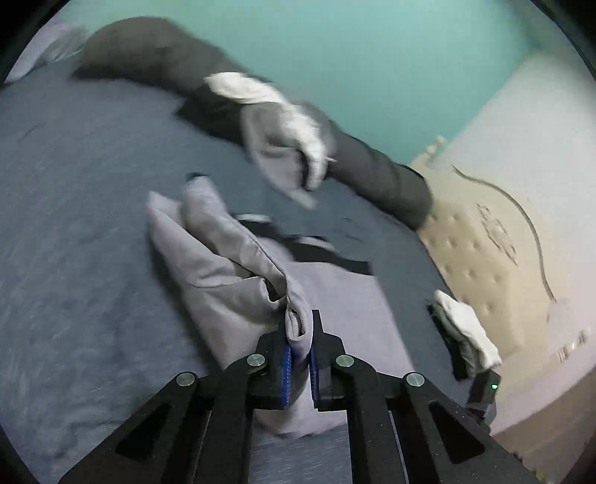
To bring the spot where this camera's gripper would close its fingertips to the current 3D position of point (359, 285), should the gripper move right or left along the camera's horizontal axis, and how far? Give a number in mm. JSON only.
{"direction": "right", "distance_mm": 114}

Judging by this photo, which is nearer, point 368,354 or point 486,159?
point 368,354

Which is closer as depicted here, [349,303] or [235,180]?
[349,303]

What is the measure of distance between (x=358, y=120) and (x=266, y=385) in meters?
1.239

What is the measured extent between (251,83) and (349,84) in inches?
22.84

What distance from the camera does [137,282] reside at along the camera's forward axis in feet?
0.680

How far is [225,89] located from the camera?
49.8cm

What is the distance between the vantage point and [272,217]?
45.0 centimetres

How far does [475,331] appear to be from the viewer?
1.683ft

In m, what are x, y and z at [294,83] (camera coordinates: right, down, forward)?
(-0.013, -0.760, 0.825)

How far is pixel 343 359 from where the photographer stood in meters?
0.080

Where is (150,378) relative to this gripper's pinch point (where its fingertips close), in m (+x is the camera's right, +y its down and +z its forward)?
(-0.135, 0.078, 0.030)

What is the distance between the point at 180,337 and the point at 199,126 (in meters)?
0.499

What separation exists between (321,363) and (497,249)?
1092mm

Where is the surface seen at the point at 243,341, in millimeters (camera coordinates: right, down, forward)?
(-35, 57, 142)

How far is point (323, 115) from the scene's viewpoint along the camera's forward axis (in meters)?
0.825

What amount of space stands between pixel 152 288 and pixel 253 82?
0.639 m

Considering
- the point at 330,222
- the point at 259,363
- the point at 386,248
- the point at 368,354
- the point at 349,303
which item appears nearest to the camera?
the point at 259,363

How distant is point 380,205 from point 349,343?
2.703 feet

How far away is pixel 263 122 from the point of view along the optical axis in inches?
20.96

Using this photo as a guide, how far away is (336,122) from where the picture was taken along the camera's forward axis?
3.303 ft

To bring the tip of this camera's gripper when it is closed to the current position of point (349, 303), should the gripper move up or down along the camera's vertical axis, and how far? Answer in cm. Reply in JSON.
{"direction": "down", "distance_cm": 4.3}

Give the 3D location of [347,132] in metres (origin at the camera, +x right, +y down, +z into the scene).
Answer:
(0.258, -0.636, 1.061)

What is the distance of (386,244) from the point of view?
2.533 ft

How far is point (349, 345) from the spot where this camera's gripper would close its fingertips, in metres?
0.210

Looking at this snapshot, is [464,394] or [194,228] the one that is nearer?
[194,228]

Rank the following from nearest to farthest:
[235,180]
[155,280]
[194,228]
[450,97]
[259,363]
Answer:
1. [259,363]
2. [194,228]
3. [155,280]
4. [235,180]
5. [450,97]
